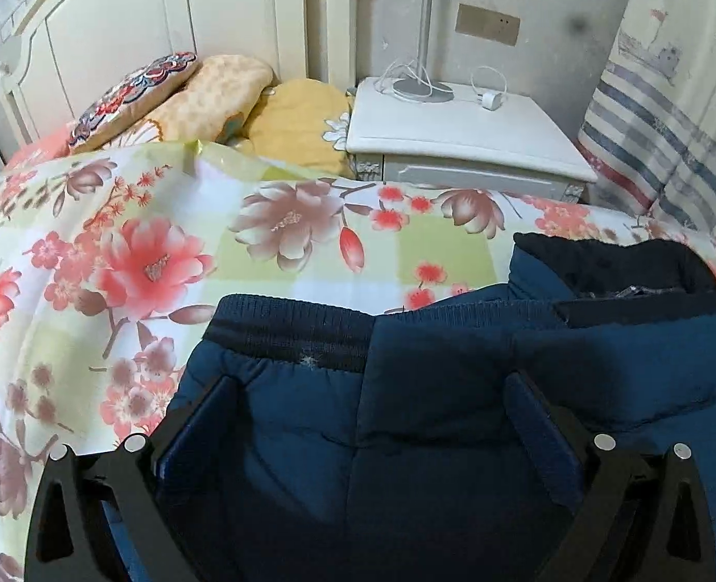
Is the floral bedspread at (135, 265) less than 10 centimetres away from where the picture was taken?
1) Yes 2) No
2
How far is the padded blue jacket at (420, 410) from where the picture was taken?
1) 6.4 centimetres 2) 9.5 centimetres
2
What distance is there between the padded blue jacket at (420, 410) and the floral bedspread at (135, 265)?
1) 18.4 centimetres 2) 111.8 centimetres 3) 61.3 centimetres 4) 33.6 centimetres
1
